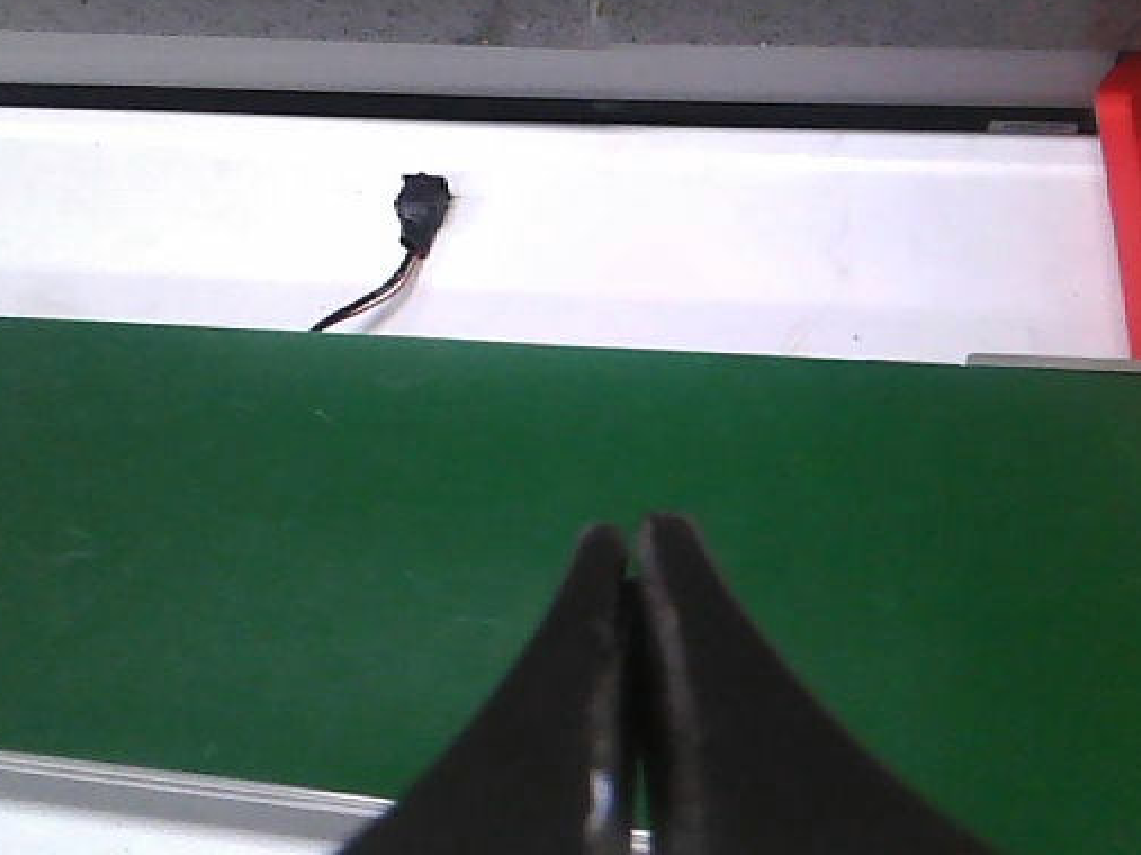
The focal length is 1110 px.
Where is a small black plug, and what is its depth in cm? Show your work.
Position in the image: (424, 199)
Edges: (407, 248), (431, 176)
Span in the image = √((431 − 407)² + (248 − 176)²) = 76 px
True span ≈ 3.7 cm
Distance = focal length × true span / span in the image = 1110 × 3.7 / 76 = 54.0 cm
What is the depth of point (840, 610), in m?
0.315
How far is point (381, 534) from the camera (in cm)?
34.4
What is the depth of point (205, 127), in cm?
57.0
